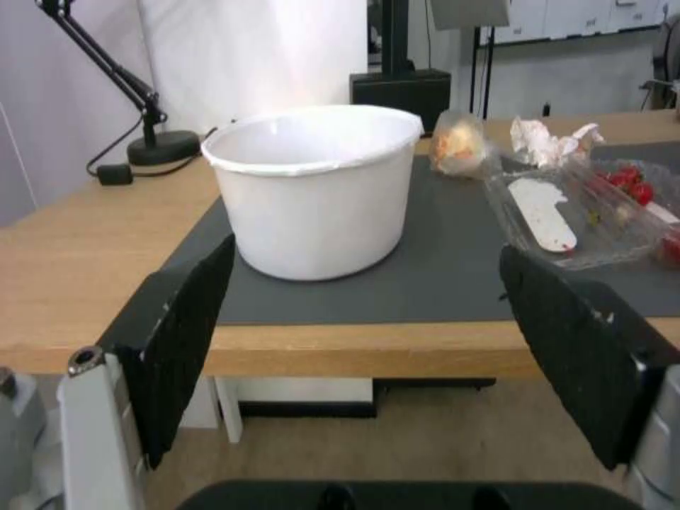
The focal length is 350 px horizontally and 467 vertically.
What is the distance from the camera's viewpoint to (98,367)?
70 mm

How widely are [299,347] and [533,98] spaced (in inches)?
131.07

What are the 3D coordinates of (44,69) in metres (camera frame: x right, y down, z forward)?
(-0.709, -0.338, 0.819)

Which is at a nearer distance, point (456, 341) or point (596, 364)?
point (596, 364)

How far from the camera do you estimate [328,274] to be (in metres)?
0.32

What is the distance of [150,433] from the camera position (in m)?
0.08

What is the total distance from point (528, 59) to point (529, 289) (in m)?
3.34

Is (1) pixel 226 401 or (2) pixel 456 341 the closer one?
(2) pixel 456 341

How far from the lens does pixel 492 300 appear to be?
29.2 centimetres

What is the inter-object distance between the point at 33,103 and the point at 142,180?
1.696ft

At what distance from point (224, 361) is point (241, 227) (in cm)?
9.5

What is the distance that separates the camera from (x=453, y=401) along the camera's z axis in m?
1.27

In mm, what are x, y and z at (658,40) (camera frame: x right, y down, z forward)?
(1754, -894, 1877)

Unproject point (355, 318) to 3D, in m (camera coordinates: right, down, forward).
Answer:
(0.013, 0.038, 0.288)

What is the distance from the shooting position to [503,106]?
2.96m

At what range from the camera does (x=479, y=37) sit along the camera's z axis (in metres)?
2.50

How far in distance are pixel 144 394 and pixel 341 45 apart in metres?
0.83

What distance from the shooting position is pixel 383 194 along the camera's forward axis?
0.30 metres

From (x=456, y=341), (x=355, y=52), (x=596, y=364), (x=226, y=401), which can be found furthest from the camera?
(x=226, y=401)

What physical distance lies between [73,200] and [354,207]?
0.51 meters

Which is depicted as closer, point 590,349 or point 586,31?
point 590,349

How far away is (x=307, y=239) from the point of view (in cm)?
29.8

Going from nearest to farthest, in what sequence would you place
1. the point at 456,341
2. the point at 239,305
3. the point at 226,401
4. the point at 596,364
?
the point at 596,364 → the point at 456,341 → the point at 239,305 → the point at 226,401
